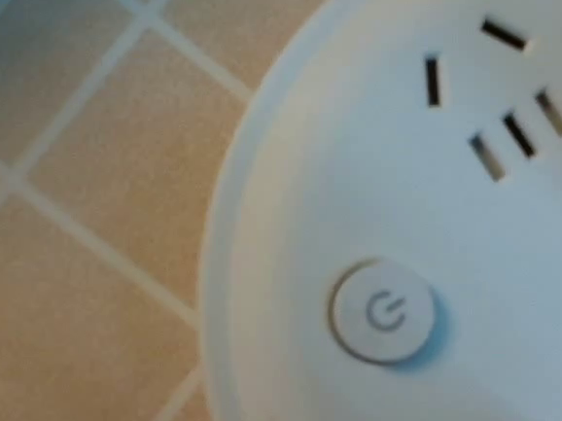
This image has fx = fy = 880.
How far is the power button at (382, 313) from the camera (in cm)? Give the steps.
True span ≈ 1.5 cm
Endpoints: (335, 292), (430, 334)
Span in the image = √((430 − 335)² + (334 − 292)²) = 104 px
Distance = focal length × true span ÷ span in the image = 880 × 1.5 ÷ 104 = 12.7 cm
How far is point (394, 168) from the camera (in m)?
0.130
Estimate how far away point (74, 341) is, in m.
0.155
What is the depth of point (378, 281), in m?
0.128
